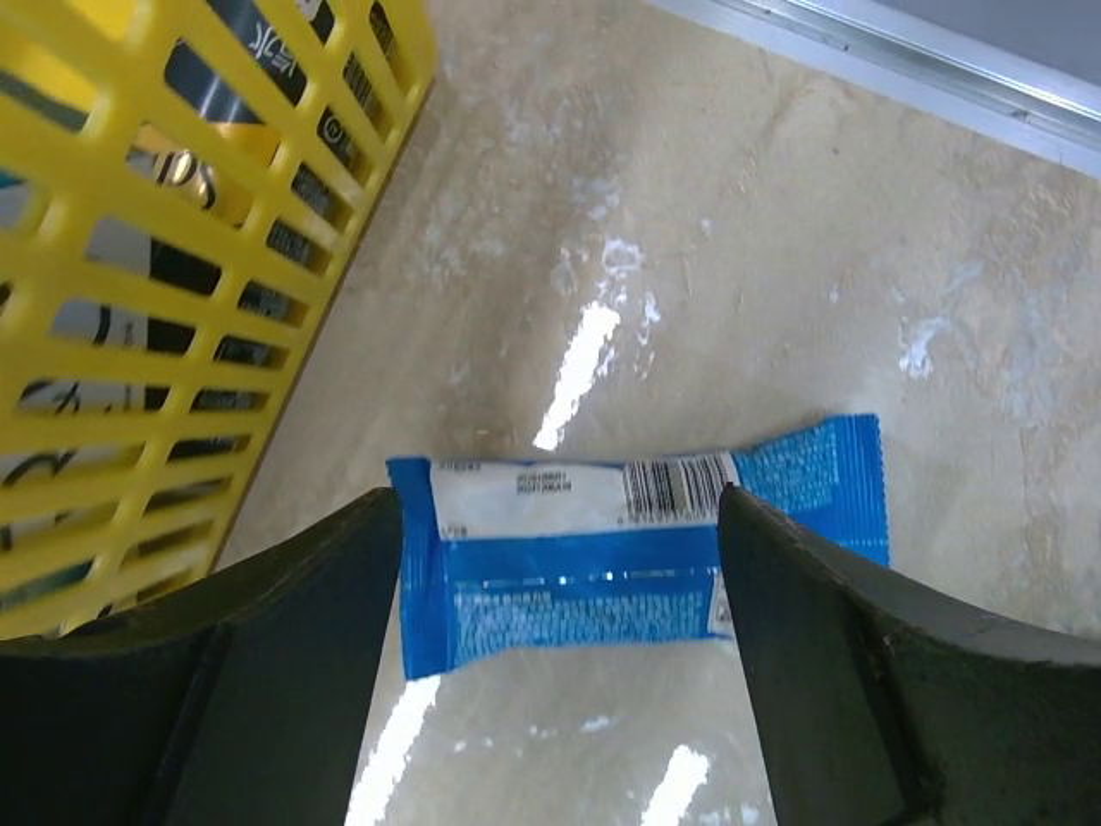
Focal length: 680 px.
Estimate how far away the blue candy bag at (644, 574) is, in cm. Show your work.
Real size ≈ 5.0 cm
Opposite edges: (634, 462), (650, 642)
Size in pixels = √((650 - 634)² + (642 - 462)²) = 181 px
Distance from the camera = focal length × real size / size in pixels = 680 × 5.0 / 181 = 18.8 cm
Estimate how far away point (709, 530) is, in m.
0.178
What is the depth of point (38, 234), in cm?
10.1
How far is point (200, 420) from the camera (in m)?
0.166
